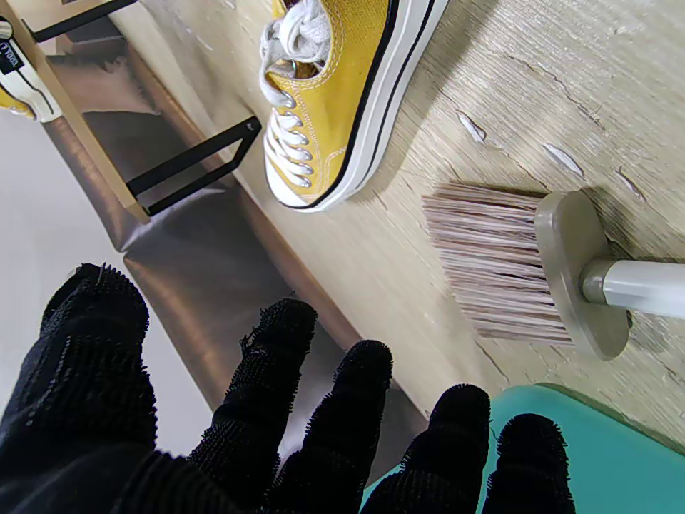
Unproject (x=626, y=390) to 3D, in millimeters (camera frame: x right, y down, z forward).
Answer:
(133, 64, 198)

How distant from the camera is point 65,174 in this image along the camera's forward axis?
56.5 centimetres

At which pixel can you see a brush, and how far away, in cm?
[506,264], 18.8 cm

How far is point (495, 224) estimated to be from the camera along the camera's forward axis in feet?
0.619

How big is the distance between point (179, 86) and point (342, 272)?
0.428 meters

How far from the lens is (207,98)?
20.57 inches

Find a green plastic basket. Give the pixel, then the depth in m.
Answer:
[599,456], 0.193 m

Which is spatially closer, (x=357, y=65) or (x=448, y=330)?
(x=357, y=65)

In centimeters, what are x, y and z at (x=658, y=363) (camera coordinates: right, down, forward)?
(13.1, 4.5, 17.6)

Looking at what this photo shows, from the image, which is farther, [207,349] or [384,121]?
[207,349]

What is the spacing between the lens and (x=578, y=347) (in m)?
0.171

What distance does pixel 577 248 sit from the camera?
0.507 feet

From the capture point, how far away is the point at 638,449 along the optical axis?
0.626ft

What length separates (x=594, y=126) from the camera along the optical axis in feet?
0.482

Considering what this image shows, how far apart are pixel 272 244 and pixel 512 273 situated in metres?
0.413

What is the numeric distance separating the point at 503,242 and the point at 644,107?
70mm

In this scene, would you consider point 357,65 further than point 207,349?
No

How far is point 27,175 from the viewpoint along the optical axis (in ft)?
1.827

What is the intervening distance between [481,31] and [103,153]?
0.352m
